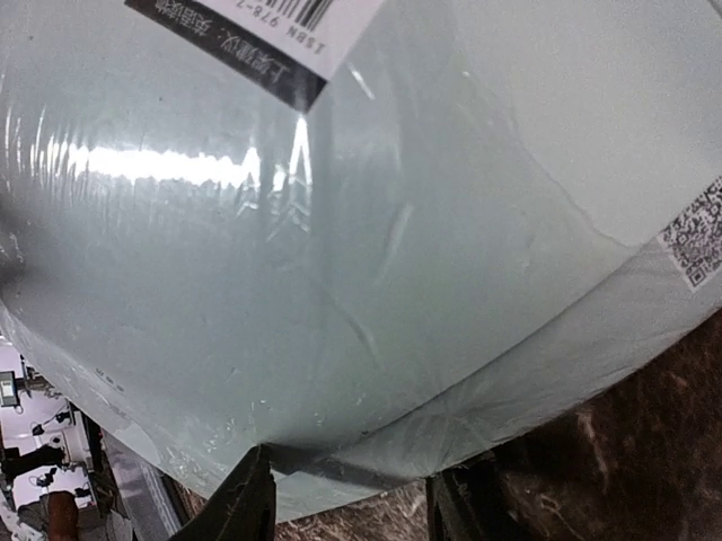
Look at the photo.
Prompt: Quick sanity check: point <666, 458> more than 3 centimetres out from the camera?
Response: yes

